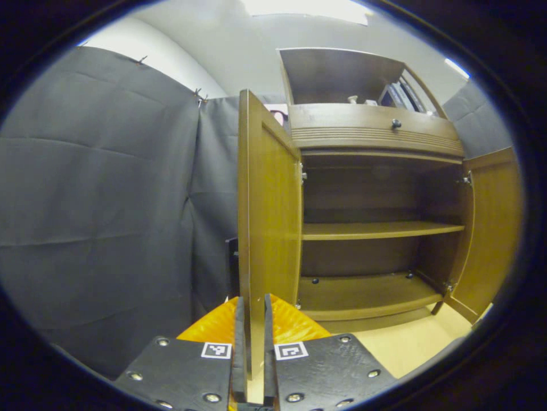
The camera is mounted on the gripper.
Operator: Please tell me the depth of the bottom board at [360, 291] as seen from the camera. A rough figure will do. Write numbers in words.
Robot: Sixty-one centimetres.
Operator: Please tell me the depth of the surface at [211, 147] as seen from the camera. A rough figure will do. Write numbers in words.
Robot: One hundred eight centimetres.
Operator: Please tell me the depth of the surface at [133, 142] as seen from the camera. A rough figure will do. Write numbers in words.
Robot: Sixty-two centimetres.
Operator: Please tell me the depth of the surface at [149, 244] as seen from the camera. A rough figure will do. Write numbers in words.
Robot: Sixty-six centimetres.
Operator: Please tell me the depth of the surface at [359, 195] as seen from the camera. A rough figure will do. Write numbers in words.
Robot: Seventy-five centimetres.
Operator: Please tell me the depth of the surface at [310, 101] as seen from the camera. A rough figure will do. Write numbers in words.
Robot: Eighty-five centimetres.
